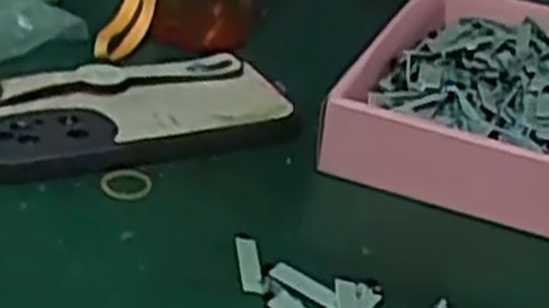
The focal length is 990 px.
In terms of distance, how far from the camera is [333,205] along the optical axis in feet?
1.491

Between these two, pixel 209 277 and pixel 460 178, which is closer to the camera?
pixel 209 277

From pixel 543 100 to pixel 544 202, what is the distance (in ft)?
0.427

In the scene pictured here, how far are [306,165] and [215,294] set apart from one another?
4.34 inches

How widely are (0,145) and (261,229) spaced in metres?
0.128

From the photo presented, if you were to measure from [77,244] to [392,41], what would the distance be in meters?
0.260

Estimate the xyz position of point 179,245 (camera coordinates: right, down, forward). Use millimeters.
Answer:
(-39, 38, 409)

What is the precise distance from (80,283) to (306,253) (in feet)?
0.298

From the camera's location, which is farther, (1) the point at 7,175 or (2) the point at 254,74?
(2) the point at 254,74

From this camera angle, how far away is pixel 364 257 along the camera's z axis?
421mm

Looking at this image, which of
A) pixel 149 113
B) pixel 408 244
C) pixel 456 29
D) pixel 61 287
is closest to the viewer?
pixel 61 287

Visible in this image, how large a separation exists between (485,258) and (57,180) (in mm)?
192

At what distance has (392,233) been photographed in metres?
0.439

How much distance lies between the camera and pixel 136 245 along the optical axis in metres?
0.409

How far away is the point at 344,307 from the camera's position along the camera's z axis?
14.97 inches

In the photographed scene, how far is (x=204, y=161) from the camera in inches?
18.32

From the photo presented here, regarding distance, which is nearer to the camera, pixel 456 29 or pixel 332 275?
pixel 332 275

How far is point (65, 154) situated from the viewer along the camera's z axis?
45.1 centimetres

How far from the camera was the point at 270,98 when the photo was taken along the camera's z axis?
0.517 metres

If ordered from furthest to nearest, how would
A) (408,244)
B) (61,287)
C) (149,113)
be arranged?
(149,113), (408,244), (61,287)

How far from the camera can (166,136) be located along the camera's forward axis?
1.544 ft

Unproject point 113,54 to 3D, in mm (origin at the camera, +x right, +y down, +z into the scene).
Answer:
(-91, -57, 574)

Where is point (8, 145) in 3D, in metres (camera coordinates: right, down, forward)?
(-0.119, -0.004, 0.454)
